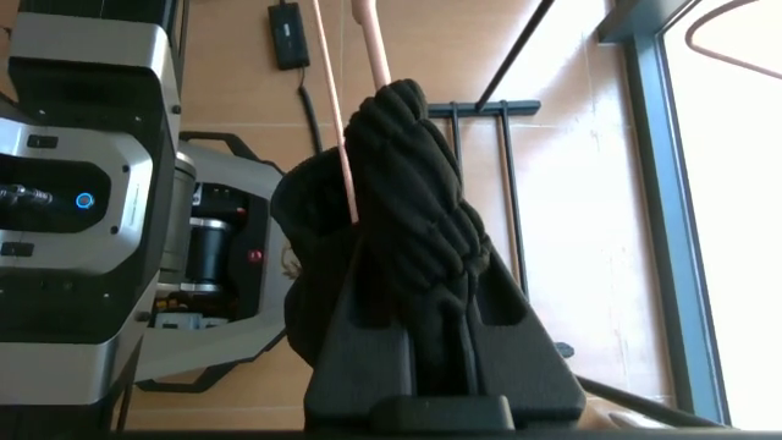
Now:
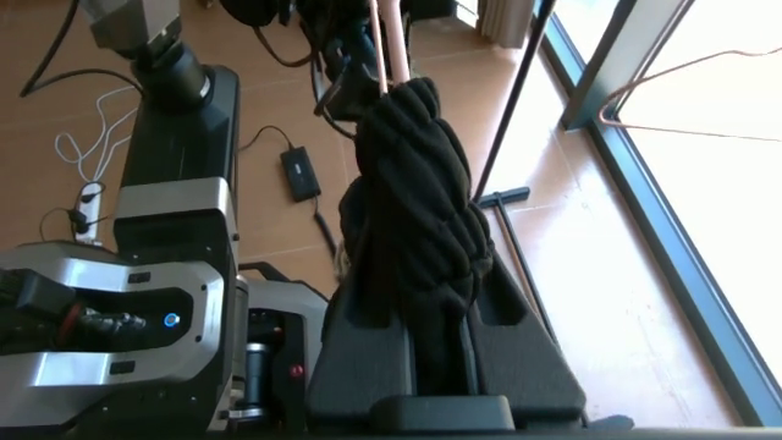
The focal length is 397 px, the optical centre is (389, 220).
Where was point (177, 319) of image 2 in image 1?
[92, 201]
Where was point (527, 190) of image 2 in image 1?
[537, 104]
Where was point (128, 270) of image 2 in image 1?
[29, 130]
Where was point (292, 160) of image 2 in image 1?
[281, 18]
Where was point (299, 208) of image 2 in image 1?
[283, 78]
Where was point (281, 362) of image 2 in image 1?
[240, 245]
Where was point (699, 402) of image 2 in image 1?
[638, 342]
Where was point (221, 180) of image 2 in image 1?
[159, 30]
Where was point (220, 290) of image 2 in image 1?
[147, 174]
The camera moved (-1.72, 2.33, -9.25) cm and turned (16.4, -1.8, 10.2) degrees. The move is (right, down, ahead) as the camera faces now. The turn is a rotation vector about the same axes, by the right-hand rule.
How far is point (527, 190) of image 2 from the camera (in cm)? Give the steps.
Same point in image 1: (537, 104)
Lens distortion: small
Corrected for the turn = (537, 104) rotated by (-16.4, 1.8, -10.2) degrees = (531, 195)
Parallax in y = 195 - 190 = 5 px, too small to triangulate
Depth by eye ≈ 133.3 cm
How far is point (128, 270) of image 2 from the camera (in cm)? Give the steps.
Same point in image 1: (29, 130)
Lens distortion: too large to triangulate
Depth by eye ≈ 48.2 cm
